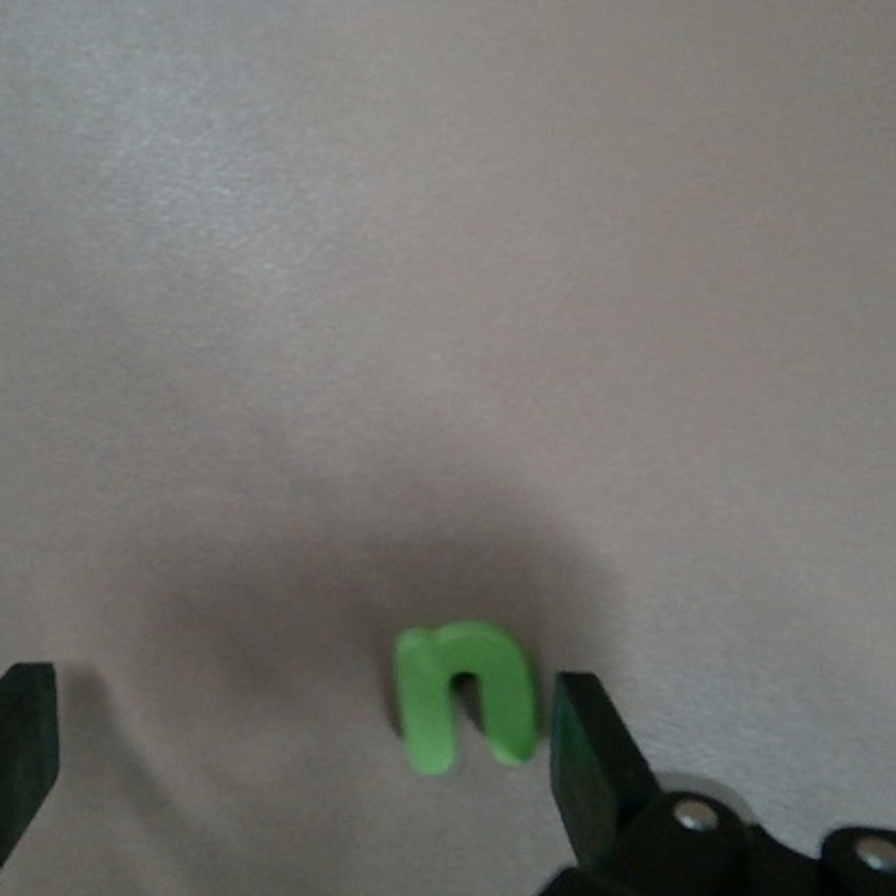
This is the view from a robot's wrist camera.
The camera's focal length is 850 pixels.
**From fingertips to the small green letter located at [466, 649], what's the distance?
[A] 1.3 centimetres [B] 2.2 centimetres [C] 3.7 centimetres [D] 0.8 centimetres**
C

